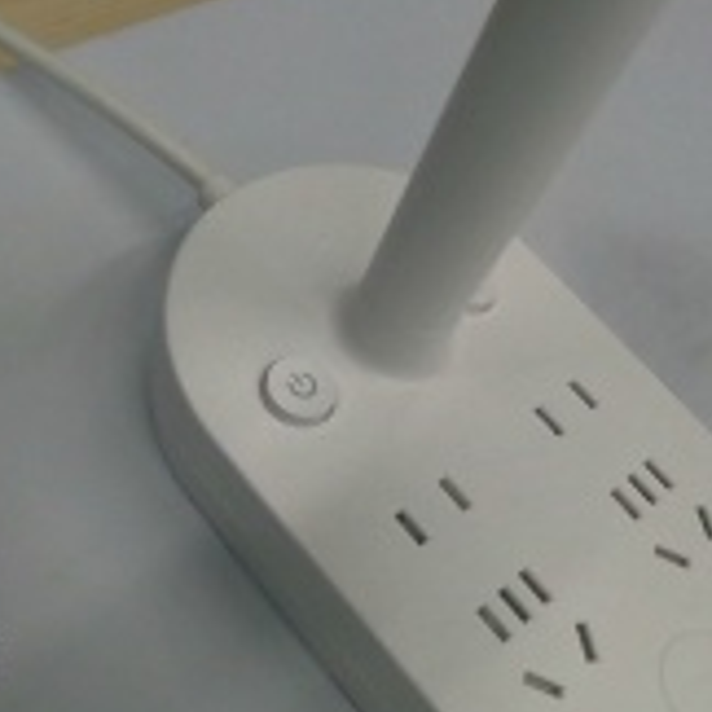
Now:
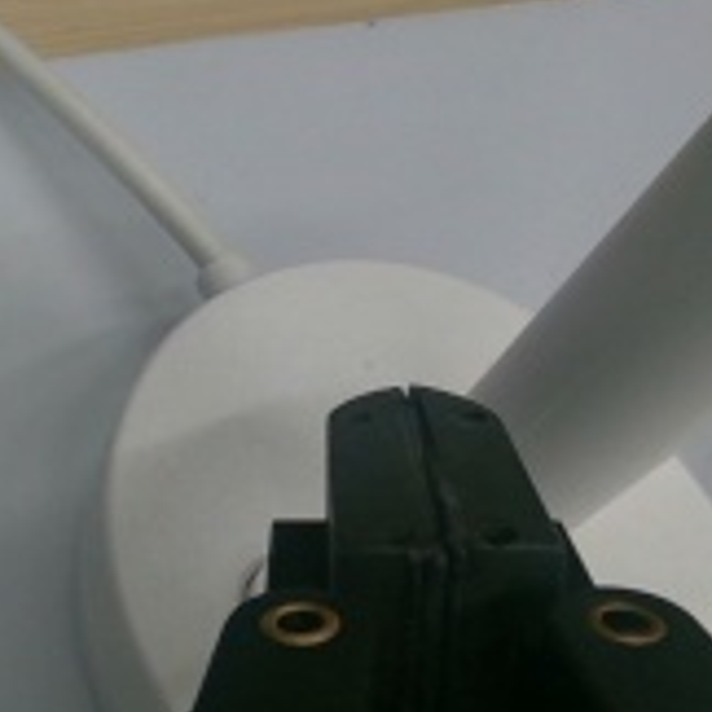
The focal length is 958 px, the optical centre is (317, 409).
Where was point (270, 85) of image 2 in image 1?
[225, 41]
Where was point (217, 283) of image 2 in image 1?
[210, 198]
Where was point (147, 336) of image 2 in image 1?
[168, 246]
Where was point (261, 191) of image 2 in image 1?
[232, 126]
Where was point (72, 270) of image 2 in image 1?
[106, 207]
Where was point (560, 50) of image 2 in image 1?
out of view
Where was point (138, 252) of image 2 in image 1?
[150, 187]
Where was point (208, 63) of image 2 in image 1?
[175, 32]
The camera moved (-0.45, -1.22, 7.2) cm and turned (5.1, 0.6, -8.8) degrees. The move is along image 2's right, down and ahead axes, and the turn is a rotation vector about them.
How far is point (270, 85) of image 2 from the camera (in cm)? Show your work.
Match in image 1: (225, 41)
Lens distortion: small
With the camera's turn undone = (225, 41) rotated by (-5.1, -0.6, 8.8) degrees = (267, 125)
Parallax in y = 125 - 85 = 40 px
Pixels from centre = 125 - 409 = -284 px
Depth = (focal length * move down - pixels from centre * move ahead) / parallax = (958 * (-1.22) - (-284) * 7.2) / 40 = (-1168.76 - (-2044.8)) / 40 = 876.04 / 40 = 21.9 cm
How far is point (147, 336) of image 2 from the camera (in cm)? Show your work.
Match in image 1: (168, 246)
Lens distortion: small
With the camera's turn undone = (168, 246) rotated by (-5.1, -0.6, 8.8) degrees = (180, 311)
Parallax in x = 180 - 147 = 33 px
Pixels from centre = 180 - 317 = -137 px
Depth = (focal length * move right - pixels from centre * move ahead) / parallax = (958 * (-0.45) - (-137) * 7.2) / 33 = (-431.1 - (-986.4)) / 33 = 555.3 / 33 = 16.8 cm
